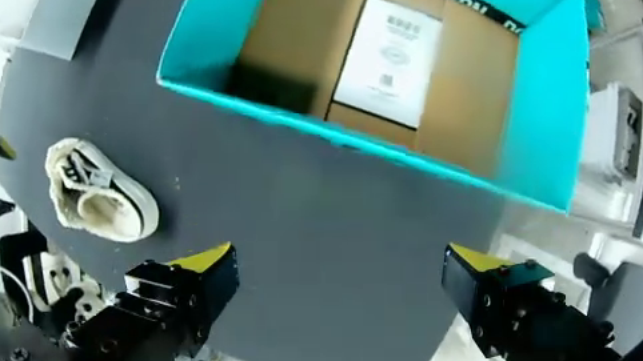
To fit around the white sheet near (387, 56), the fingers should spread 11.1 centimetres.
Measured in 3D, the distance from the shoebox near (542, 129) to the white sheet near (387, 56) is 22.0 centimetres.
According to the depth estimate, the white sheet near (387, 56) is 35.3 centimetres from the camera.
